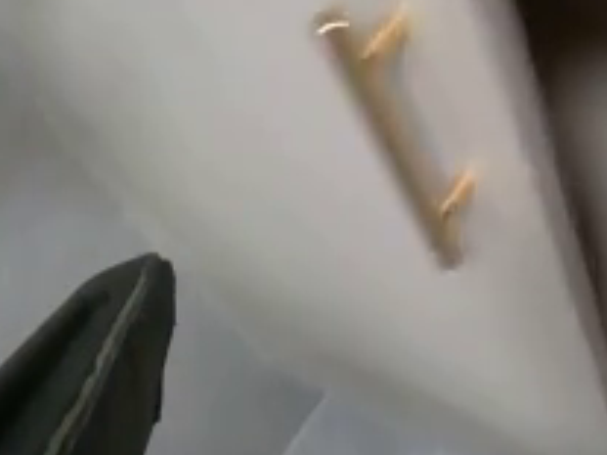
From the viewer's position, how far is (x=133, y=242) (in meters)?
0.820

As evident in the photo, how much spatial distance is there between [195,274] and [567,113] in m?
0.373

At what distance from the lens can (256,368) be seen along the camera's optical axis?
0.984 meters

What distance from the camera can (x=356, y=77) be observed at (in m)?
0.398

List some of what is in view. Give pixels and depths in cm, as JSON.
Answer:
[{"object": "brass handle", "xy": [400, 130], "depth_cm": 43.0}]

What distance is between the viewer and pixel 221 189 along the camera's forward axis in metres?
0.656

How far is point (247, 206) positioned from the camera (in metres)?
0.656

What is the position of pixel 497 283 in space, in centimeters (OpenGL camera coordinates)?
(10.6, -3.0, -52.1)

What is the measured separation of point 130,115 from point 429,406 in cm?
33.9

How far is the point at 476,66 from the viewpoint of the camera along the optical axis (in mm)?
376

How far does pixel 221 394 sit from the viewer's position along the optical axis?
0.957 m

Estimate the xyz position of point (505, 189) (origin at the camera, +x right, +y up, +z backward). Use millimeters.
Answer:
(93, 18, -436)

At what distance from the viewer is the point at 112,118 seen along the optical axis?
658mm
